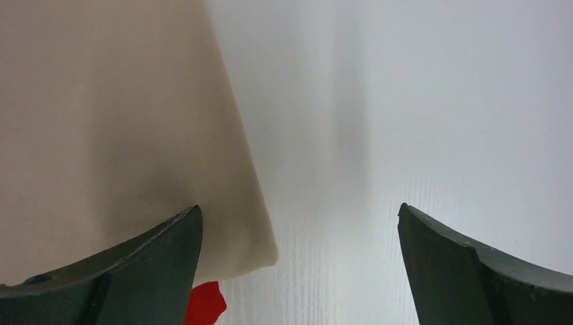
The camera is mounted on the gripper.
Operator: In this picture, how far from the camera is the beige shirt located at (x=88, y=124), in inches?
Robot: 7.1
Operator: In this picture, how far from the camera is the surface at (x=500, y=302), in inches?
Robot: 2.7
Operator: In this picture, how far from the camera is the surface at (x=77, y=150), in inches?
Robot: 7.0
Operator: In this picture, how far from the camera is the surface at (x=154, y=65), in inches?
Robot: 7.3
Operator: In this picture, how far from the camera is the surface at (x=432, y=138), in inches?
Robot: 10.1
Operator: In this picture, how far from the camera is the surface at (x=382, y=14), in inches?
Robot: 9.6
